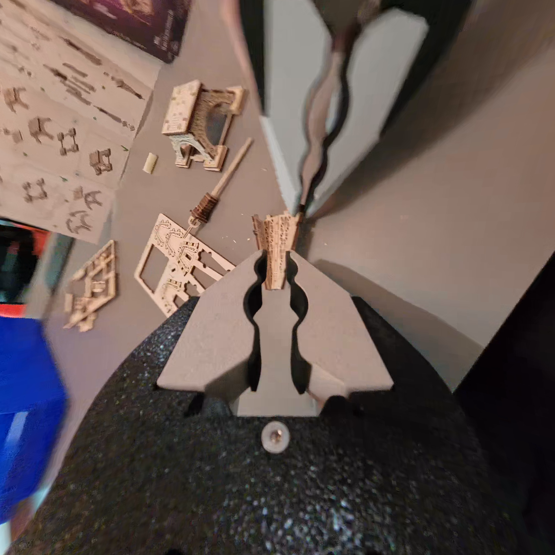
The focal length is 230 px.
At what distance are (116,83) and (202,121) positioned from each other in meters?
0.218

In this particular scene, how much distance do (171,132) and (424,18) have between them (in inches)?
8.52

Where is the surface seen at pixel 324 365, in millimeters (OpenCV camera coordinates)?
(14, 26, 69)

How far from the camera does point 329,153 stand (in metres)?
0.127

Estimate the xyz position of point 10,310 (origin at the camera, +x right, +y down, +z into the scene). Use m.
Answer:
(-2.337, 0.290, 2.041)

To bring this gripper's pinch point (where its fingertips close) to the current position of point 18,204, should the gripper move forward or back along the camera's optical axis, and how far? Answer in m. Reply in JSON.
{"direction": "forward", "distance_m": 0.150}

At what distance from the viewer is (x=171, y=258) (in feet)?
0.858

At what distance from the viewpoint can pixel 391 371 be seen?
0.068 metres

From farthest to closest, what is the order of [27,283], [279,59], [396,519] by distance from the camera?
[27,283] → [279,59] → [396,519]

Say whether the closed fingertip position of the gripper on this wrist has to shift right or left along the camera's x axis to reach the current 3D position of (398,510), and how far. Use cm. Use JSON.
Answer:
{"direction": "right", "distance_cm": 2.1}

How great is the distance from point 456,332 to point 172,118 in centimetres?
29.3

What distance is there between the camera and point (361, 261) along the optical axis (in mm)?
150

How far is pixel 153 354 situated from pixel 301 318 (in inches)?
2.37

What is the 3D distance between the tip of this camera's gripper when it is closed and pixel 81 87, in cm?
38.7

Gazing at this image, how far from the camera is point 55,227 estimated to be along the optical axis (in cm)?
32.4

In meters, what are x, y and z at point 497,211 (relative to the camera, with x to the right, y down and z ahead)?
(0.110, -0.033, 0.116)

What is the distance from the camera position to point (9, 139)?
0.299 m

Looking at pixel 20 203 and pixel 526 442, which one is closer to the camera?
pixel 526 442

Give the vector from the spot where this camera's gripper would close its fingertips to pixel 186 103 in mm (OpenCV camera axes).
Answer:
(-86, -150, 67)

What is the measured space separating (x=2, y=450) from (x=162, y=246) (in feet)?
1.721

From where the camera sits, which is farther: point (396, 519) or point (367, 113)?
point (367, 113)

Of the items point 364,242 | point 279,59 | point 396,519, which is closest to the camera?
point 396,519

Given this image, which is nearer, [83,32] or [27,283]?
[83,32]

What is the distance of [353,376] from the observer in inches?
2.62

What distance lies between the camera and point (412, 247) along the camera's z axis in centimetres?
13.5

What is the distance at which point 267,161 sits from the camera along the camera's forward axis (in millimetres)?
205

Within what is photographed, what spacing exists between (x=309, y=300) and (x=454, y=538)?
0.222 ft
